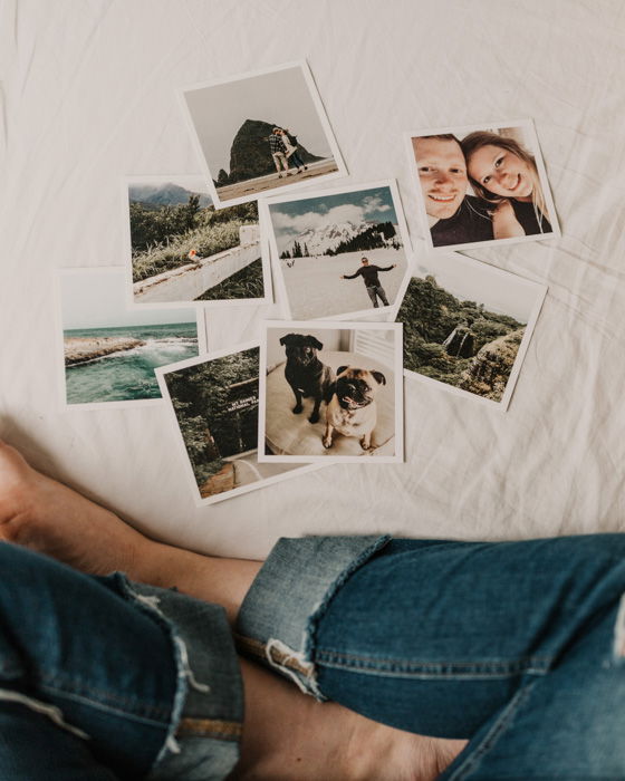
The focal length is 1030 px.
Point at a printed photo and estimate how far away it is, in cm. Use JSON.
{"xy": [261, 133], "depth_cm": 97.1}
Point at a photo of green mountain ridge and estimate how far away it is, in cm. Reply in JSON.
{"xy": [190, 241], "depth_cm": 95.0}
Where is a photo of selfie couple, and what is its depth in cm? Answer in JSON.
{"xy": [482, 185], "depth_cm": 97.0}
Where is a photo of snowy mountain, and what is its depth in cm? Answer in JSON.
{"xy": [339, 251], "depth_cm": 95.5}
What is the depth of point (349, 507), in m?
0.925
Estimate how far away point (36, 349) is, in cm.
92.6
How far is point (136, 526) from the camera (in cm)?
93.0
